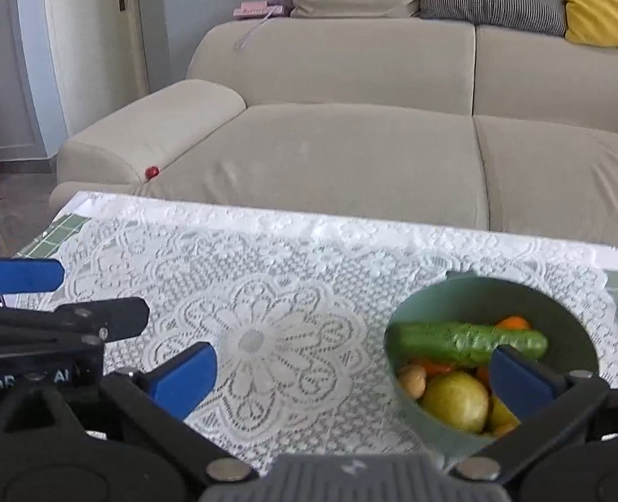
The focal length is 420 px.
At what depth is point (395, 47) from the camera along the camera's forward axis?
1191mm

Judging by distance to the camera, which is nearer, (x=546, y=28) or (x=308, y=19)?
(x=546, y=28)

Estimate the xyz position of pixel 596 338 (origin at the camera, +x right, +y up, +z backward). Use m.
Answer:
(0.340, -0.108, -0.416)

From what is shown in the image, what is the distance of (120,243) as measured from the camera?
2.218ft

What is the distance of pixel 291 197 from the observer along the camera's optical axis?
0.771 metres

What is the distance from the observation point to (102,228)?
0.722 m

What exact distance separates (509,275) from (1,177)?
116.56 inches

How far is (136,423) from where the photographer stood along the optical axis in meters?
0.070

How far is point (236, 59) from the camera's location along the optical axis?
1339 mm

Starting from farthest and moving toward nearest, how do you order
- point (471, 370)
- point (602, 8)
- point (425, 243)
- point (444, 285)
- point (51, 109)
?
1. point (51, 109)
2. point (602, 8)
3. point (425, 243)
4. point (444, 285)
5. point (471, 370)

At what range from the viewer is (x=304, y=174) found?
32.63 inches

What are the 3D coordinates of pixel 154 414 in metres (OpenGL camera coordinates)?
(-0.030, -0.031, -0.073)

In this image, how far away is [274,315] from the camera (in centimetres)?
50.9

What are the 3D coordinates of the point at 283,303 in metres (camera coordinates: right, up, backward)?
(-0.032, -0.065, -0.527)

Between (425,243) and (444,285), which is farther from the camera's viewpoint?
(425,243)

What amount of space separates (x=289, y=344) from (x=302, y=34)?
1.136 metres

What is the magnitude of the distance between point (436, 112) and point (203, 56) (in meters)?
0.842

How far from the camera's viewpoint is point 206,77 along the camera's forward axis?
1.389 metres

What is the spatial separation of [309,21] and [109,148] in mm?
777

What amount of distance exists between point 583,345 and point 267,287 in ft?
1.258

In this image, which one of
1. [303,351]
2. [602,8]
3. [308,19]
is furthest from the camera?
[308,19]

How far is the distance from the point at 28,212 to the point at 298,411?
200.6 centimetres

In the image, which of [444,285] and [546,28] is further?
[546,28]
